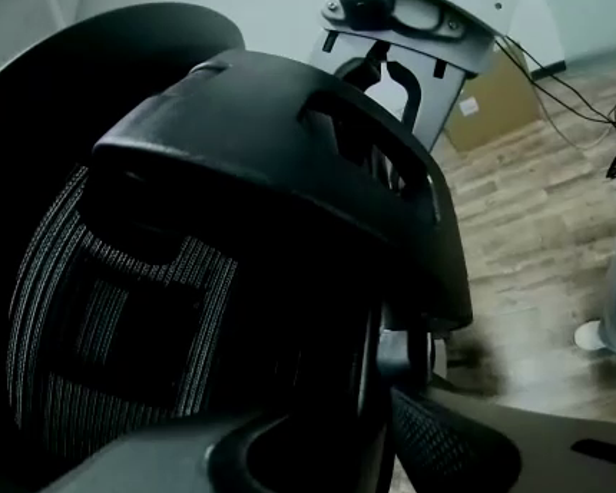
What's the 3D distance the spot at pixel (509, 268) to the spot at pixel (523, 314) (mm)? Tell me briefly. -> ~219 mm
please estimate depth for the spot at pixel (516, 324)
In mm, please. Tell me briefly. -> 557 mm or so.
The spot at pixel (509, 268) vs the spot at pixel (420, 83): is the first one nearer the camera? (Y/N) -> N
camera to the spot at pixel (523, 314) distance pls
In mm, please. Answer in a sentence. -> The depth is 550 mm.
How far is it from the spot at pixel (516, 324) over to the spot at pixel (473, 106) (mm)? Tell me briefly. -> 1251 mm or so.
I'd like the distance from the camera to the spot at pixel (474, 169). In mm, please. Tell me briefly. -> Roughly 1069 mm from the viewpoint.
How far off is the spot at pixel (473, 106) from whoever took this picture (mm)? Tell me briefly. -> Looks like 961 mm.
